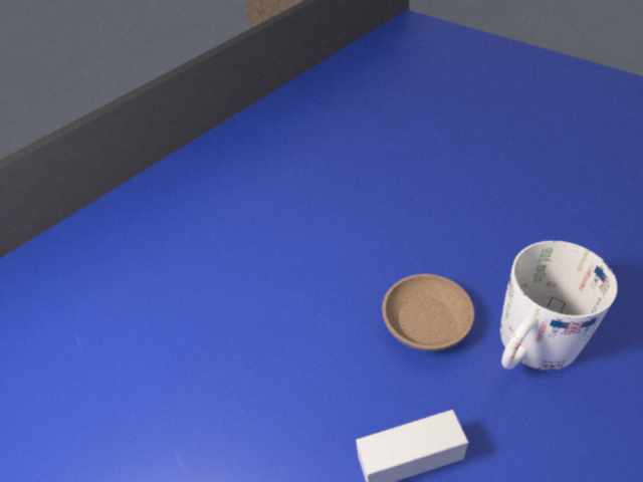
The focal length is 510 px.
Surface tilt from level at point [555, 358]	86 degrees
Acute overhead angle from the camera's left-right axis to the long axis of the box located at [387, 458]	15 degrees
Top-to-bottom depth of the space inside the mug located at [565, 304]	0.100 metres
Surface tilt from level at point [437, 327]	0 degrees
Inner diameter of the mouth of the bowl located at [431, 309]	0.091 metres
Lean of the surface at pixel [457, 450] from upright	1 degree
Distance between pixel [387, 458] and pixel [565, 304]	0.264 metres
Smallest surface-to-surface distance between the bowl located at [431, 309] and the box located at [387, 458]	0.072 metres
